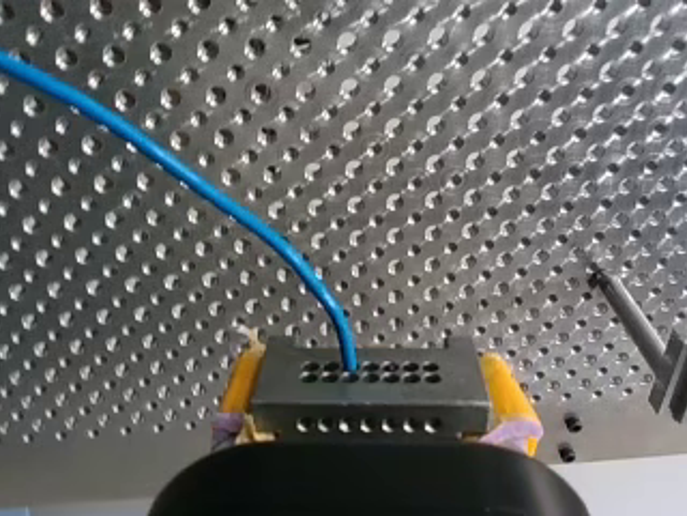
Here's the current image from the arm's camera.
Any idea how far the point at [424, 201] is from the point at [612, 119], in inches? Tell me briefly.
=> Roughly 3.8 inches.
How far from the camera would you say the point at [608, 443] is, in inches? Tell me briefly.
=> It's roughly 16.9 inches from the lens.
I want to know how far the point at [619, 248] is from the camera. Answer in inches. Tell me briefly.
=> The depth is 13.8 inches.
